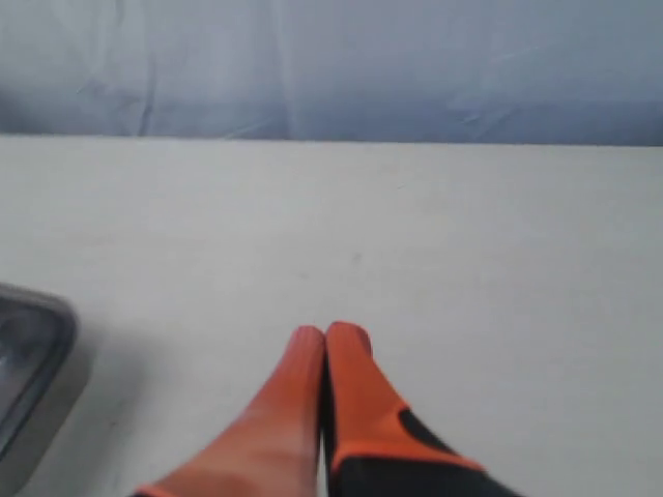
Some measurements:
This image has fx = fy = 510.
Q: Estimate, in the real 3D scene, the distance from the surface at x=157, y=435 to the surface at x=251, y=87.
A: Around 441 mm.
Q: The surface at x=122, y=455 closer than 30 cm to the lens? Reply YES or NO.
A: NO.
